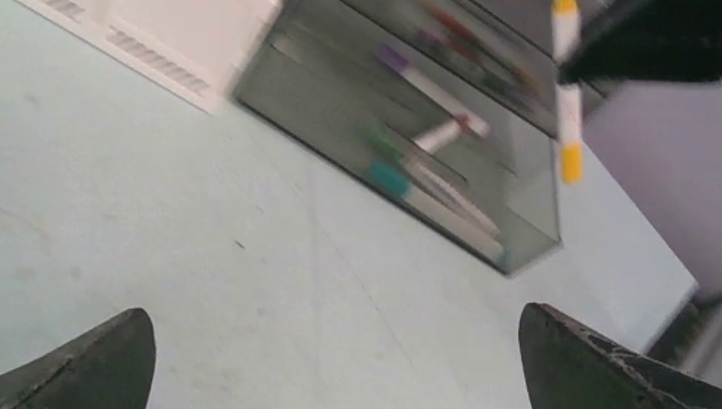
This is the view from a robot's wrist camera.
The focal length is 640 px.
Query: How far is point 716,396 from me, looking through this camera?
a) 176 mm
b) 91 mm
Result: b
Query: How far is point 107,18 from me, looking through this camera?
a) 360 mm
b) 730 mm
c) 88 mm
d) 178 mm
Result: a
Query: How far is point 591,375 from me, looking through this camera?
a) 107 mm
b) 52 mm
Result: a
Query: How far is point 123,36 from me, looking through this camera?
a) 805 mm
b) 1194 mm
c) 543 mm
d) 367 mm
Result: d
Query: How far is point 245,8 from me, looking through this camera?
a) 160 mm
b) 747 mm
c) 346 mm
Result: c
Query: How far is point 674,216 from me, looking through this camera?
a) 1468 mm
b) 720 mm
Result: b
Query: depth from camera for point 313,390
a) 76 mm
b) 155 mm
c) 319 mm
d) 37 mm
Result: c
